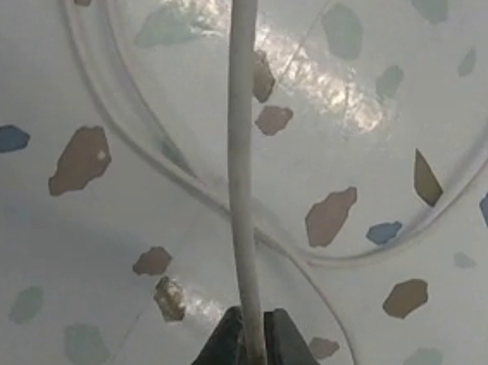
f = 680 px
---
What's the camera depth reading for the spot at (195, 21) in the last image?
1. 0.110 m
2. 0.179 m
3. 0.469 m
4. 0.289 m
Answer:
2
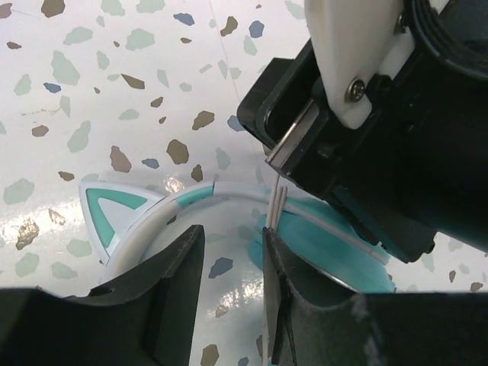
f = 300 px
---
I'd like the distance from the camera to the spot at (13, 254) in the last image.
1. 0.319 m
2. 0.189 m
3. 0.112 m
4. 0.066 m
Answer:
2
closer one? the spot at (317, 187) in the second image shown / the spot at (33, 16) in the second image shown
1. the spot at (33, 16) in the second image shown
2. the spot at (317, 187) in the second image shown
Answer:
2
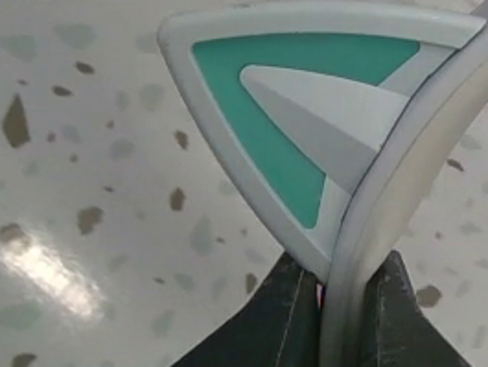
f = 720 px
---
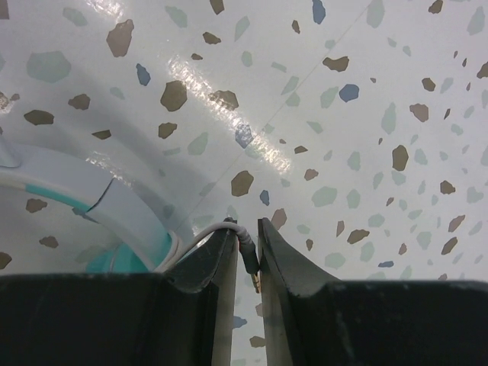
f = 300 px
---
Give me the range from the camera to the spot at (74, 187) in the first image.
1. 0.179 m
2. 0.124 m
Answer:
1
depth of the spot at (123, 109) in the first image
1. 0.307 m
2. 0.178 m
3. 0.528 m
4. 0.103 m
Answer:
2
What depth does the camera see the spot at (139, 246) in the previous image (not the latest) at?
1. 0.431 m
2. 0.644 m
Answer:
1
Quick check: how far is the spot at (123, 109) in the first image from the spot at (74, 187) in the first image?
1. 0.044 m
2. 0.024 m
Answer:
2
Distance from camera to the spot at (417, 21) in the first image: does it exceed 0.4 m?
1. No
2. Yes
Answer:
1
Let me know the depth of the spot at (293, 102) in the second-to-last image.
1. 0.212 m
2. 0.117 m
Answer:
2
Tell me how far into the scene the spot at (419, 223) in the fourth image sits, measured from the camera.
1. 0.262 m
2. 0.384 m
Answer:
1
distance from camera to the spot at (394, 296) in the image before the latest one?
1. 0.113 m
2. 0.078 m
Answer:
1
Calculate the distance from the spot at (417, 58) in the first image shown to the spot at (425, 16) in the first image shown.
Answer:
0.011 m
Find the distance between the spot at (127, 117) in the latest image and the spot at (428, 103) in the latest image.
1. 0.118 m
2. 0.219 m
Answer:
2
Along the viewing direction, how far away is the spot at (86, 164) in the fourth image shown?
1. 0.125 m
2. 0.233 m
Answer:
1
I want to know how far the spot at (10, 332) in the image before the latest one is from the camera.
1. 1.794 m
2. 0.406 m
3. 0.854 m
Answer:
2
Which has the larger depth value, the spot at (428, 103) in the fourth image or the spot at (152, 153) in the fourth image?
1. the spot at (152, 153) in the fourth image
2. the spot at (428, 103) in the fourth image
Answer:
2
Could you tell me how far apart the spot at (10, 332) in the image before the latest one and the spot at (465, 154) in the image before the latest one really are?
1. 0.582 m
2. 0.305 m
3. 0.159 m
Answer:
2
